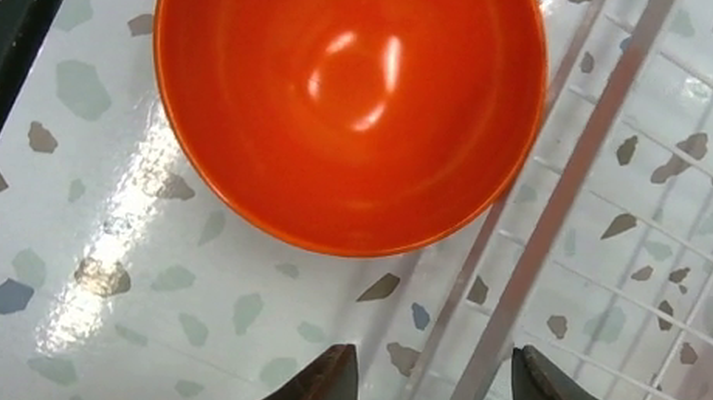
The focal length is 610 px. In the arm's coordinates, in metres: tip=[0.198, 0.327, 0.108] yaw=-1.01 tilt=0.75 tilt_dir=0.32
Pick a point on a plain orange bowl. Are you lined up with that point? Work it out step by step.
Plain orange bowl: at (351, 51)
Going straight down, the gripper lands at: (381, 295)
Error right in the image: about -0.012 m
Error up in the image: about 0.089 m
Image right, in the arm's axes = (cos(yaw), sin(yaw)) = (cos(-1.01), sin(-1.01)) = (0.532, -0.847)
Image up, in the arm's axes = (-sin(yaw), cos(yaw)) = (0.847, 0.532)
Move = error right * image right + error up * image up = -0.012 * (0.532, -0.847) + 0.089 * (0.847, 0.532) = (0.069, 0.058) m
Target = tip + move = (0.198, 0.327) + (0.069, 0.058) = (0.267, 0.385) m
Length of the move = sqrt(0.069^2 + 0.058^2) = 0.090 m
Lined up (within 0.02 m)? 0.090 >= 0.02, so no
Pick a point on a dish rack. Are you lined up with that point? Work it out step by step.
Dish rack: at (701, 242)
Going straight down, the gripper lands at: (381, 295)
Error right in the image: about 0.142 m
Error up in the image: about 0.018 m
Image right, in the arm's axes = (cos(yaw), sin(yaw)) = (cos(-1.01), sin(-1.01)) = (0.532, -0.847)
Image up, in the arm's axes = (-sin(yaw), cos(yaw)) = (0.847, 0.532)
Move = error right * image right + error up * image up = 0.142 * (0.532, -0.847) + 0.018 * (0.847, 0.532) = (0.091, -0.111) m
Target = tip + move = (0.198, 0.327) + (0.091, -0.111) = (0.289, 0.216) m
Length of the move = sqrt(0.091^2 + (-0.111)^2) = 0.144 m
Lined up (within 0.02 m)? 0.144 >= 0.02, so no
